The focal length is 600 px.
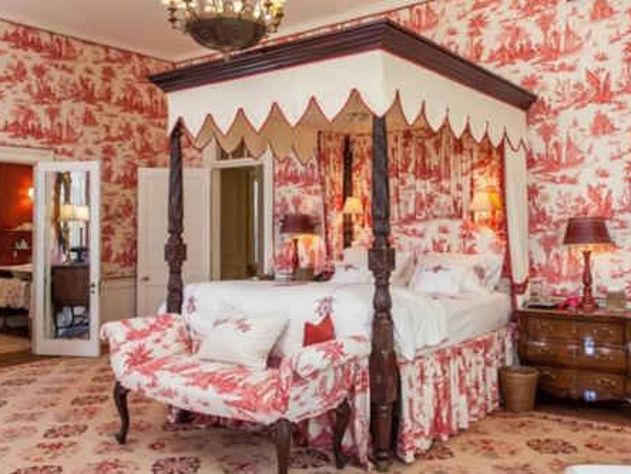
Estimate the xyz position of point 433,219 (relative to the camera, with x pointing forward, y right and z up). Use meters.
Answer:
(5.34, 1.06, 0.15)

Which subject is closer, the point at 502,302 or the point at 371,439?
the point at 371,439

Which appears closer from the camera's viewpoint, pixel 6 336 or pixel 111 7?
pixel 111 7

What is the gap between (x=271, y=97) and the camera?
3.58m

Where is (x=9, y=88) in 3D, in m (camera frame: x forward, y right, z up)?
(6.25, -3.03, 1.48)

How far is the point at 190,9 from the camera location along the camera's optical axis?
332 centimetres

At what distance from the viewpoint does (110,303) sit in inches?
277

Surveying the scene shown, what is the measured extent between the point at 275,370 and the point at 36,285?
13.9 feet

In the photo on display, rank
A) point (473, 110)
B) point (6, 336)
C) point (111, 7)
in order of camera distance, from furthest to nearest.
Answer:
point (6, 336)
point (111, 7)
point (473, 110)

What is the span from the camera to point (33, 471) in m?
3.43

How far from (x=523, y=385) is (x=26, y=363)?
185 inches

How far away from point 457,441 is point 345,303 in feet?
3.67

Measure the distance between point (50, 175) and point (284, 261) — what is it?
258 cm

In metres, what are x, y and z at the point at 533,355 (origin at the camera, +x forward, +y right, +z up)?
(4.27, 1.57, -0.85)

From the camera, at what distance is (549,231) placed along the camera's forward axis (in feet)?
15.5

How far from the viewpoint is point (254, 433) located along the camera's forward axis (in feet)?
12.9

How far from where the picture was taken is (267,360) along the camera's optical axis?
3591 millimetres

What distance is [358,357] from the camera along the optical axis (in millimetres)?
3175

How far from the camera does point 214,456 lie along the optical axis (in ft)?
11.7

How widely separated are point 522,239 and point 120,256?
15.1 feet

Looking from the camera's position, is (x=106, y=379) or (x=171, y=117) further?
(x=106, y=379)

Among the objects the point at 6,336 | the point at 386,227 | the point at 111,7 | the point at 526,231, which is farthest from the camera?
the point at 6,336

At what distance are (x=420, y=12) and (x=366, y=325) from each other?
3.37 meters
